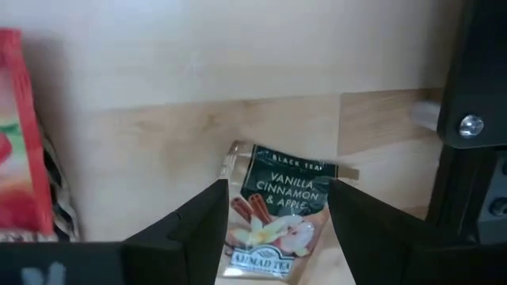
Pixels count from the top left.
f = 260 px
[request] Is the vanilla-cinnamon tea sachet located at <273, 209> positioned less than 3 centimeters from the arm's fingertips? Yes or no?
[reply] yes
